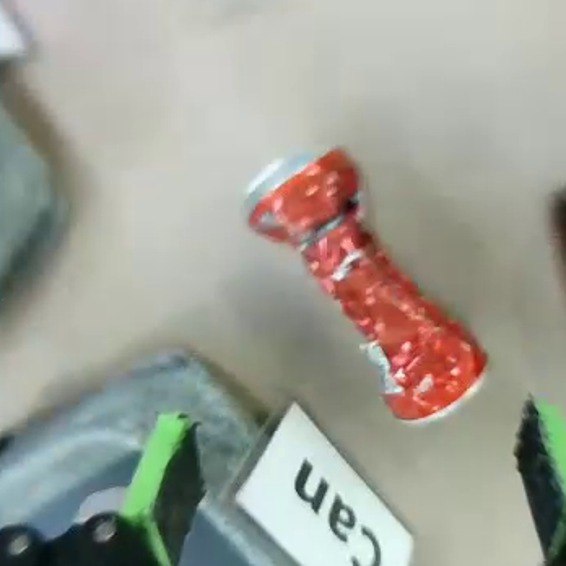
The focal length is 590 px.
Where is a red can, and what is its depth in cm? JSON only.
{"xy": [304, 200], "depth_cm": 22.1}
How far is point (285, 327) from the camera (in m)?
0.287
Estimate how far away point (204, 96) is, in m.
0.261
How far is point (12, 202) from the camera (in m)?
0.209
